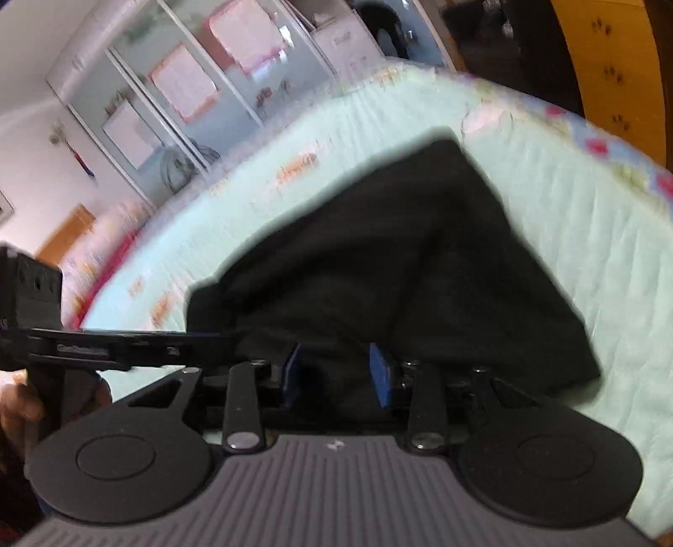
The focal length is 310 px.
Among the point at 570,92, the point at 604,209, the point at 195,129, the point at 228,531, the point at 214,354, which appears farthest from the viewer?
the point at 195,129

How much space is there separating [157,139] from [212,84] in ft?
2.232

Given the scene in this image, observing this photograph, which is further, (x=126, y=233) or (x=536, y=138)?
(x=126, y=233)

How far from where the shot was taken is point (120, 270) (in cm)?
131.0

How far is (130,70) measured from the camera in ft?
5.716

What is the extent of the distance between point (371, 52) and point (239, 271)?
239.7 centimetres

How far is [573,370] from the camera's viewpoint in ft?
0.298

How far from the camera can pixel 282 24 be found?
1.732 m

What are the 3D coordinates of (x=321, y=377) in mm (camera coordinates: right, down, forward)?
(-9, 50, 154)

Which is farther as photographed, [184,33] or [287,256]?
[184,33]

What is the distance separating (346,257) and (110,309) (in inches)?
39.15

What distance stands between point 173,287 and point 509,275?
21.09 inches

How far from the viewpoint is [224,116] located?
2.152 metres

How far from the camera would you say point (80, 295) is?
4.086 feet

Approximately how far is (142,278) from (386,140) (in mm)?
748

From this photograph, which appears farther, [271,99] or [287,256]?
[271,99]

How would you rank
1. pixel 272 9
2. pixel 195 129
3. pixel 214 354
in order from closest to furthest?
pixel 214 354, pixel 272 9, pixel 195 129

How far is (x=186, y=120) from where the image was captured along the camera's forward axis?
212.2 cm

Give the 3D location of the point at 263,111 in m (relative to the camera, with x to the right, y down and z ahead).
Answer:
(-0.587, -1.285, 2.160)

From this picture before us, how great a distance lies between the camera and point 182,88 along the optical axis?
195.1 cm

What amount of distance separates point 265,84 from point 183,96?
0.684 m

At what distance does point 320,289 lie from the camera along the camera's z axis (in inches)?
7.16

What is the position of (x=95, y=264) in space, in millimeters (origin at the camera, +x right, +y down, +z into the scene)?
(-1382, -72, 1400)
